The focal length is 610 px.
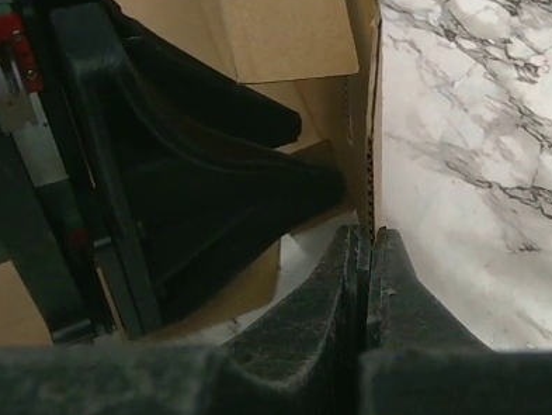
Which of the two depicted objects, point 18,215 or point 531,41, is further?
point 531,41

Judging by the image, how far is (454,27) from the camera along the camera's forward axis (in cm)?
27.2

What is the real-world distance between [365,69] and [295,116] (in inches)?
4.32

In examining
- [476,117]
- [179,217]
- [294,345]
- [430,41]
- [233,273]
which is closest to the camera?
[294,345]

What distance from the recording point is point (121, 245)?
0.530 feet

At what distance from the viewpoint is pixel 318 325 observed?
8.8 centimetres

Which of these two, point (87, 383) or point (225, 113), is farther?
point (225, 113)

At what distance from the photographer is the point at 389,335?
0.082 metres

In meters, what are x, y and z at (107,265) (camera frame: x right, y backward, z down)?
(-0.042, -0.167, 0.014)

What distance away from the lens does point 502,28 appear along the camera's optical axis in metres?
0.266

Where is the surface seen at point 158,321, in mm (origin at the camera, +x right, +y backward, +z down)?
(-33, -188, 32)

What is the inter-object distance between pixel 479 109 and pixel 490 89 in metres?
0.012

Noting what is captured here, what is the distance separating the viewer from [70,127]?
150 millimetres

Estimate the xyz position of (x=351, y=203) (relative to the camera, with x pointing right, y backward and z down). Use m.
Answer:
(0.029, -0.234, -0.002)

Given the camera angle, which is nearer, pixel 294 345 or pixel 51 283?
pixel 294 345

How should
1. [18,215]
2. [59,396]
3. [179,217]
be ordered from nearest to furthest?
[59,396] < [18,215] < [179,217]

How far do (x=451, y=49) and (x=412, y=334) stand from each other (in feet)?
0.701

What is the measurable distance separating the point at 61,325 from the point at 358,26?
11.2 centimetres

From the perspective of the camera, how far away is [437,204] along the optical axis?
0.232 metres

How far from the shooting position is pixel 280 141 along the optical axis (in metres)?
0.239

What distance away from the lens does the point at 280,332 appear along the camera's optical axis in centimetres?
8.7

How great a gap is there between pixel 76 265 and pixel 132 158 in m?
0.036

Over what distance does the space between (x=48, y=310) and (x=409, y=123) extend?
0.153m
